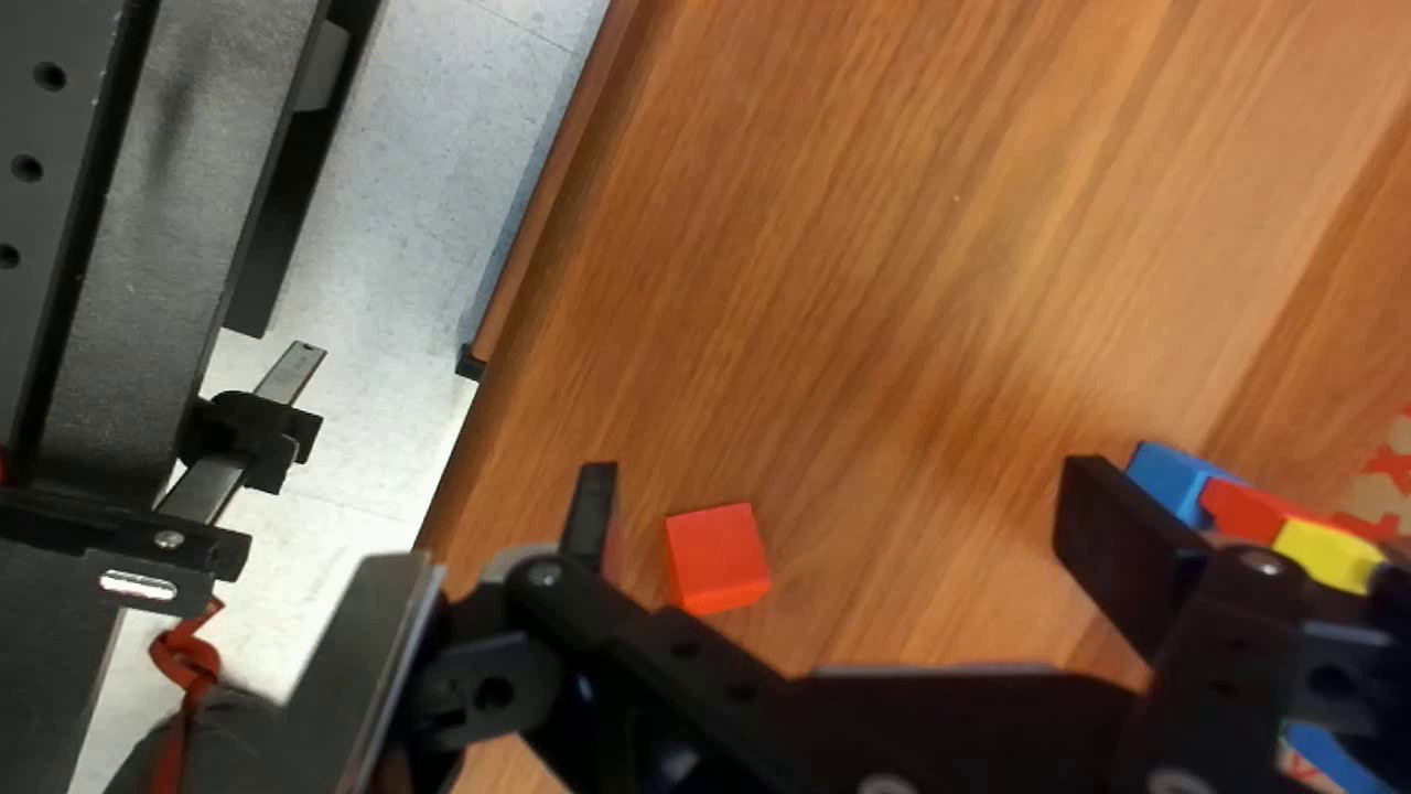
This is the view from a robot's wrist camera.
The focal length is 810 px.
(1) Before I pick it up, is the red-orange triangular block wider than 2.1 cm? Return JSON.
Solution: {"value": true}
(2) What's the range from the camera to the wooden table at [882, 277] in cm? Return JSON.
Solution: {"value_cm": 25.0}
